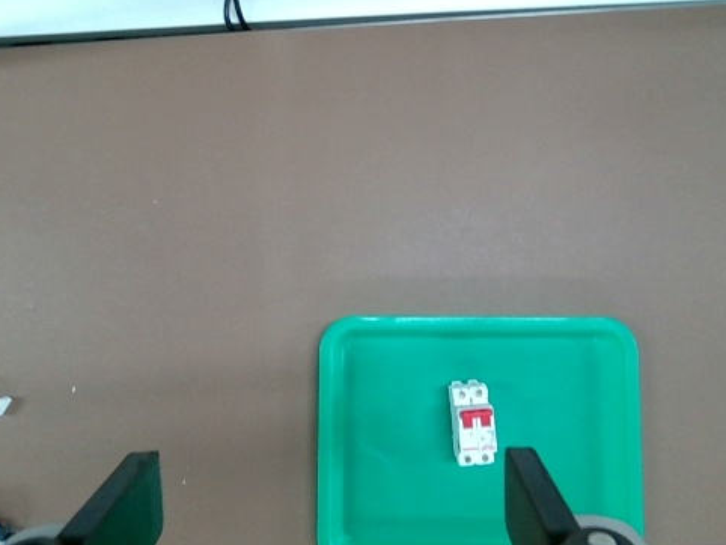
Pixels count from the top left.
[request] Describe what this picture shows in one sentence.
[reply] A green tray holding a small white device with a red switch sits on a brown surface, with dark gripper fingers reaching in from the bottom edge.
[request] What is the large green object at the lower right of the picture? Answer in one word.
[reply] Tray
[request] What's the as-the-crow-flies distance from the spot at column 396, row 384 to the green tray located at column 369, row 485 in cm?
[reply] Estimated: 11.1cm.
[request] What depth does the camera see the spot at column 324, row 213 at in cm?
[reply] The spot at column 324, row 213 sits about 64.9cm away.
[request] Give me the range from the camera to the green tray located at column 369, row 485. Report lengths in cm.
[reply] Close to 63.3cm.
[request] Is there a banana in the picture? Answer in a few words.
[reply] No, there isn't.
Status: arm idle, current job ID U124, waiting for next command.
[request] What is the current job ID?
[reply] The current job ID is U124.
